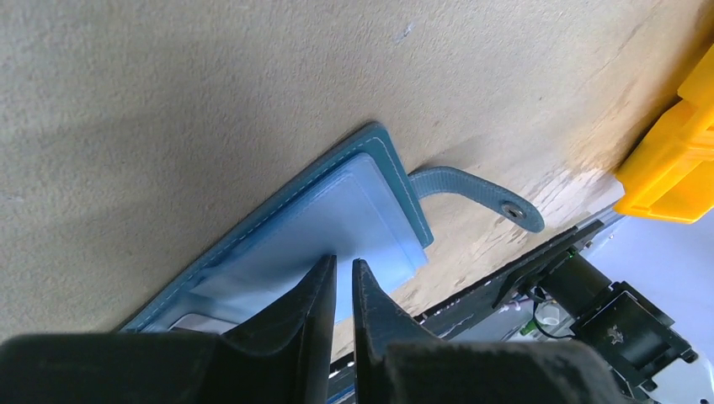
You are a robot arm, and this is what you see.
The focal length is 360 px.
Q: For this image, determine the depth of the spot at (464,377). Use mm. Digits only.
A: 31
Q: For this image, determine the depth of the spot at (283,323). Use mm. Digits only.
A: 80
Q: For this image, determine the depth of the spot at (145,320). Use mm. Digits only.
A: 113
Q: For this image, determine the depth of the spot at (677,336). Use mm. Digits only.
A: 355
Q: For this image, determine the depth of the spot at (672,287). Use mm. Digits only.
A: 615
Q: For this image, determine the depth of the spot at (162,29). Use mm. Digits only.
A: 67
